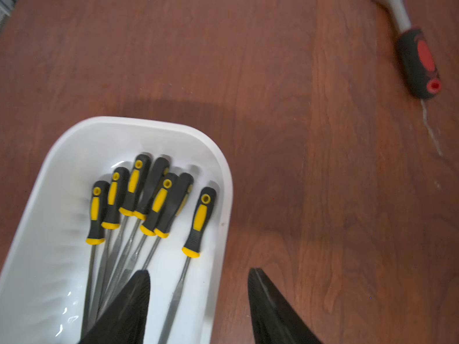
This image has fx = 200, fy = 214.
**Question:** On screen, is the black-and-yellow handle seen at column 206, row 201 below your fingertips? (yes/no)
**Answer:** No

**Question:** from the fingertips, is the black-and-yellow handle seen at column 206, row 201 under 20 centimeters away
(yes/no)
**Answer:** Yes

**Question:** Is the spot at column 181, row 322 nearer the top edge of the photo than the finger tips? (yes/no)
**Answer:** No

